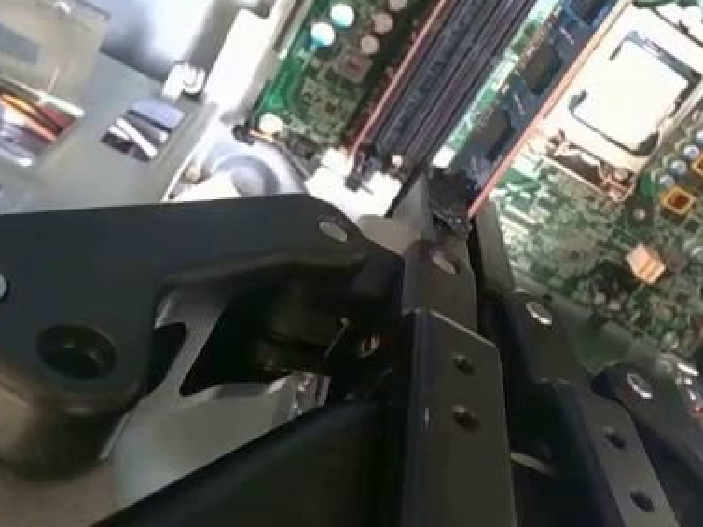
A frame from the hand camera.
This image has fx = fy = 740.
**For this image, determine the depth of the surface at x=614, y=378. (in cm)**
11.0

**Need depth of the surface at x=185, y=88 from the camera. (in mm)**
283

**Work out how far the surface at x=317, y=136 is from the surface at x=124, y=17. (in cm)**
8.6

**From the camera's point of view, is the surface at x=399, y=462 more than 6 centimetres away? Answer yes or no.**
Yes.

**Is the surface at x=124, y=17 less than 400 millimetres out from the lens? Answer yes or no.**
Yes.

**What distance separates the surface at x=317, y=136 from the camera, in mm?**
292

